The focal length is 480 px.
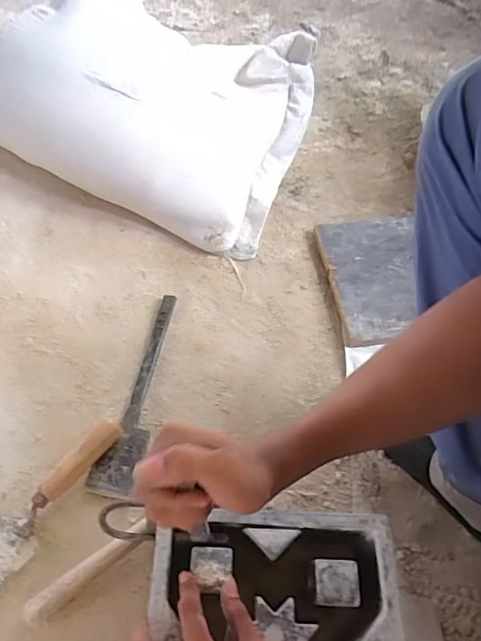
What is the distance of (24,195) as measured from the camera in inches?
35.81

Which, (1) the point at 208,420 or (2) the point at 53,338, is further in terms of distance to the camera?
(2) the point at 53,338

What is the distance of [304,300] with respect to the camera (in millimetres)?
805

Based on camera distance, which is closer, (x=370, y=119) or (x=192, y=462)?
(x=192, y=462)

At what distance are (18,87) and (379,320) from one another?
74.9 cm

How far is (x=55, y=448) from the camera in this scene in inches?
25.14

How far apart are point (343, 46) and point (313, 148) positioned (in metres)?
0.489

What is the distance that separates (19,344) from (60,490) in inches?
10.41

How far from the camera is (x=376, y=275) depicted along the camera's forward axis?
815 mm

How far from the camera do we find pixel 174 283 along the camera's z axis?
0.804 m

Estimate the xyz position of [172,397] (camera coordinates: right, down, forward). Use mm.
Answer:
(-98, 111, 682)

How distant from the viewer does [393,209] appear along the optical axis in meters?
0.939

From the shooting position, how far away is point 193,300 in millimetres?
787

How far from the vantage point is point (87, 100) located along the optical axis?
85.7cm

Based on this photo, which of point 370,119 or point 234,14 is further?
point 234,14

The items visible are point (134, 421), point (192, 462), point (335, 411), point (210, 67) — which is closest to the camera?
point (192, 462)

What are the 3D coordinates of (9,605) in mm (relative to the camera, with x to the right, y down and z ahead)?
(-270, 332, 529)

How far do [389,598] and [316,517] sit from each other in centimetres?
9.3

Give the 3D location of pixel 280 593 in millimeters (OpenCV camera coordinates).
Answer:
(43, 303, 521)

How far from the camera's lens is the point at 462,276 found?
469mm

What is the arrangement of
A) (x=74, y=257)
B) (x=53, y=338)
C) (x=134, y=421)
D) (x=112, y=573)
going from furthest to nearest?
(x=74, y=257) > (x=53, y=338) > (x=134, y=421) > (x=112, y=573)

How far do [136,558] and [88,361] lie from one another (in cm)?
29.3

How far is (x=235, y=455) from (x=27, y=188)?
80.0 centimetres
